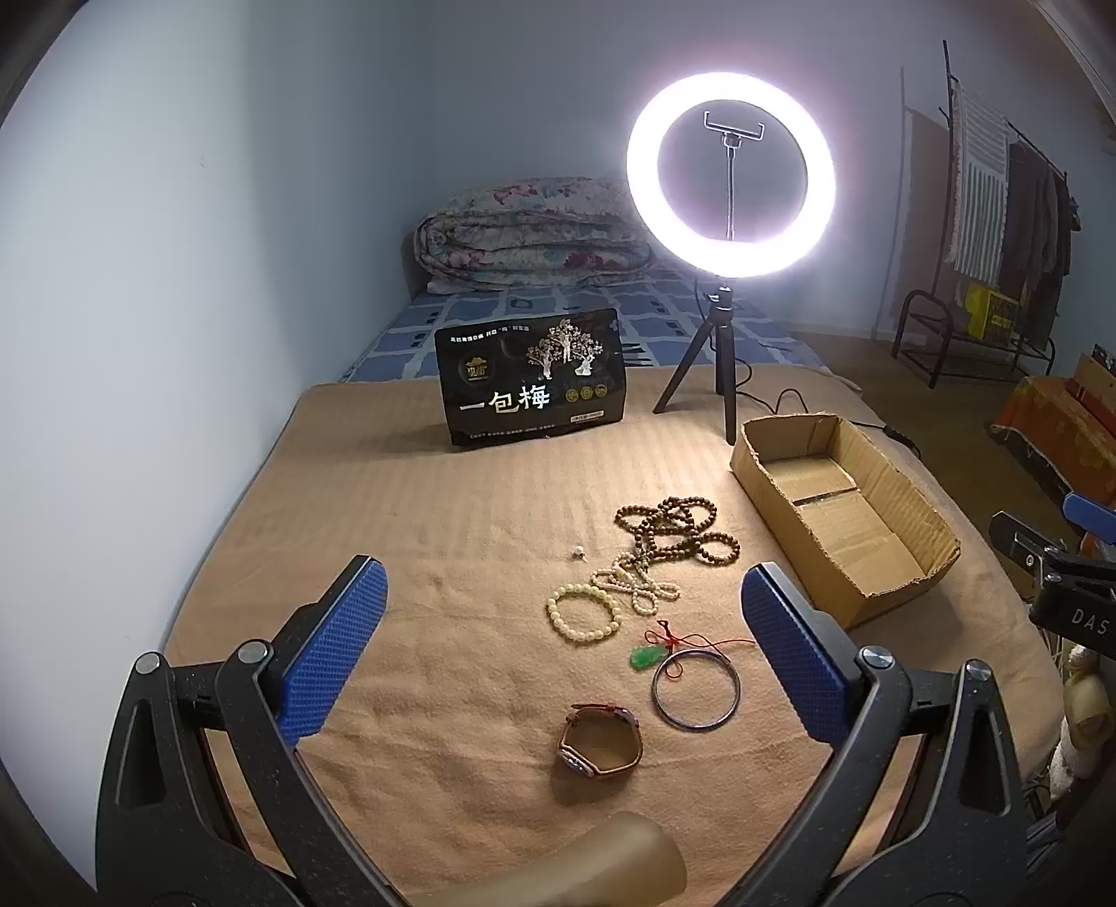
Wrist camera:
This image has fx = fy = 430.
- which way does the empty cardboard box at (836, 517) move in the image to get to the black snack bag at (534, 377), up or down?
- Up.
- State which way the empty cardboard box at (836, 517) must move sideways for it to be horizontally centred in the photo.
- Left.
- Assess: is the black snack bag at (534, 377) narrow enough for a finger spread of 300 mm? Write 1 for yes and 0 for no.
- 1
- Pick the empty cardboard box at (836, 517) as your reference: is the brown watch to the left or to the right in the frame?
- Left.
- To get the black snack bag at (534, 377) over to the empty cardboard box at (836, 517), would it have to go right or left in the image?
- Right.
